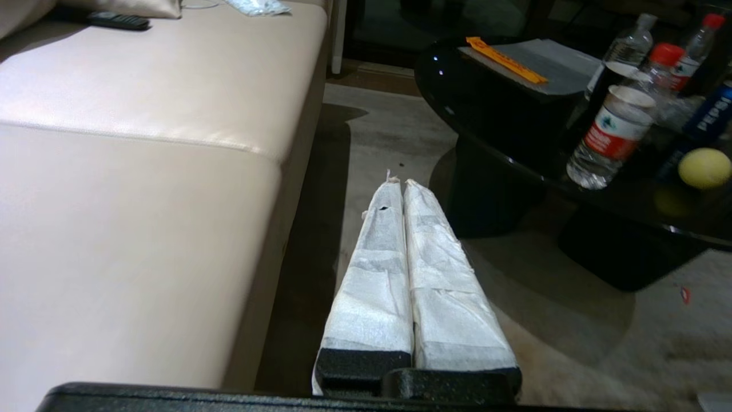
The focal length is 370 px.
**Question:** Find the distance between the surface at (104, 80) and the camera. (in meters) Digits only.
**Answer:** 0.651

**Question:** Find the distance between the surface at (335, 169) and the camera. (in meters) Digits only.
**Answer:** 1.291

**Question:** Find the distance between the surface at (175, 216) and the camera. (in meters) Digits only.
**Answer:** 0.429

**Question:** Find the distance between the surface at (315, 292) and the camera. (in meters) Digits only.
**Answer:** 0.905

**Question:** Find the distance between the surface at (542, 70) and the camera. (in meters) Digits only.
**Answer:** 1.010

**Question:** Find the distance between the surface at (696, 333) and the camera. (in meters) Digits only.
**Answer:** 0.957

